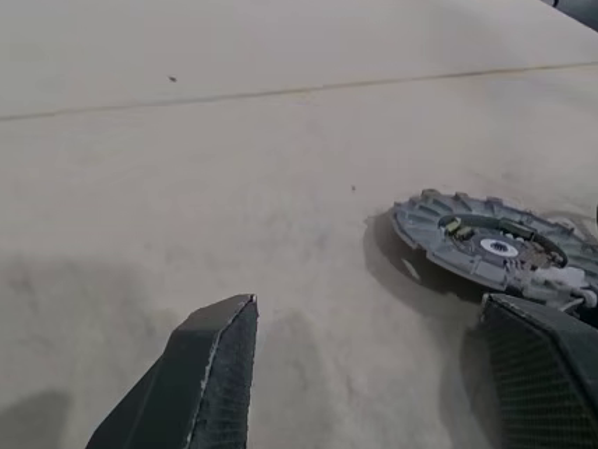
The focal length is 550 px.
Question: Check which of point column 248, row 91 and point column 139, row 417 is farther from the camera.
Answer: It would be point column 248, row 91.

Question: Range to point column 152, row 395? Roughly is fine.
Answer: Depth: 0.07 m.

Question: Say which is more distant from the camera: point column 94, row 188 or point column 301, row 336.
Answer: The more distant is point column 94, row 188.

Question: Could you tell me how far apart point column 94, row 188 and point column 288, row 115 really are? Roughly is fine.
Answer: Close to 0.11 m.

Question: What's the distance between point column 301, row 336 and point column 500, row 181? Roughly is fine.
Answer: That's roughly 0.16 m.

